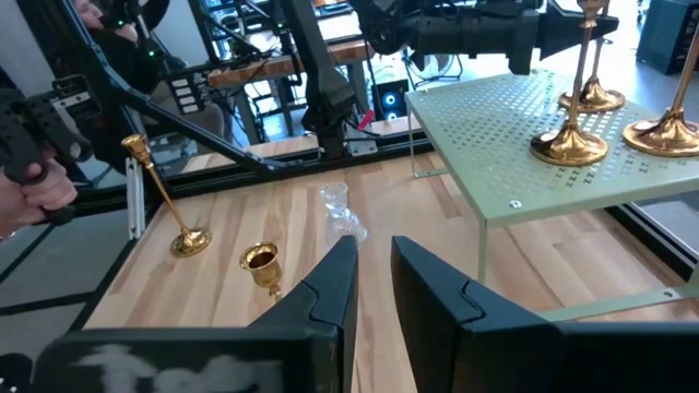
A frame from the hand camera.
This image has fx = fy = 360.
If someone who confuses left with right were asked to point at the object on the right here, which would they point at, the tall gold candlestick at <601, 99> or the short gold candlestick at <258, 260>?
the short gold candlestick
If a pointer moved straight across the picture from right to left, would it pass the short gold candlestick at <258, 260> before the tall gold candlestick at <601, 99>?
no
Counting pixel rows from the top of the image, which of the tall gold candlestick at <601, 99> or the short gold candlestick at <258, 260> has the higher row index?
the short gold candlestick
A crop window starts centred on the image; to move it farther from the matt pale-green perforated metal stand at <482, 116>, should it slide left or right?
left
